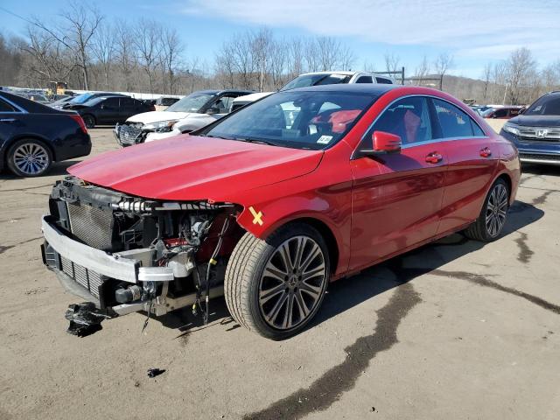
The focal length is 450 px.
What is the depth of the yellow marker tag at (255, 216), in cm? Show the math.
Edge pixels: (252, 206), (258, 225)
True size ≈ 11.4 cm
Apparent size = √((258 − 252)² + (225 − 206)²) = 20 px
Distance from the camera = focal length × true size ÷ apparent size = 450 × 11.4 ÷ 20 = 256.5 cm
